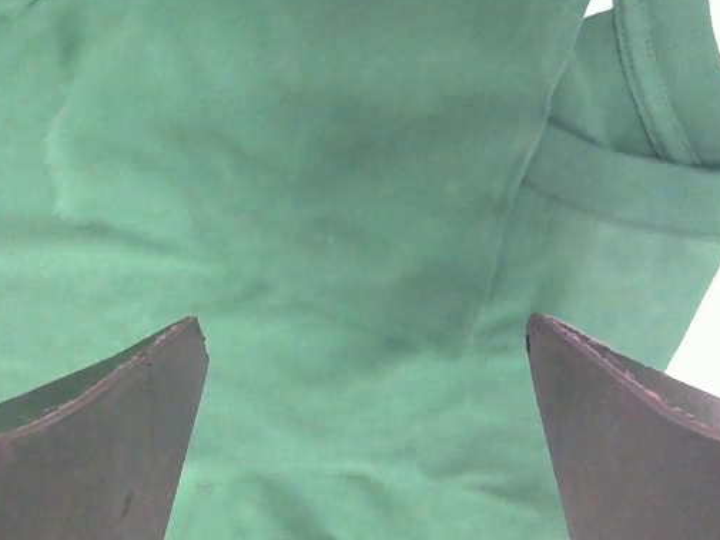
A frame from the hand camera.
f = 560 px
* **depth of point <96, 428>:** 9 centimeters
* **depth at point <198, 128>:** 23 centimeters
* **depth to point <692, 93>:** 20 centimeters
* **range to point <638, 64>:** 20 centimeters
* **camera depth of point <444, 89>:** 21 centimeters
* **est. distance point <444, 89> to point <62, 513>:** 18 centimeters
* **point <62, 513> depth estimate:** 8 centimeters
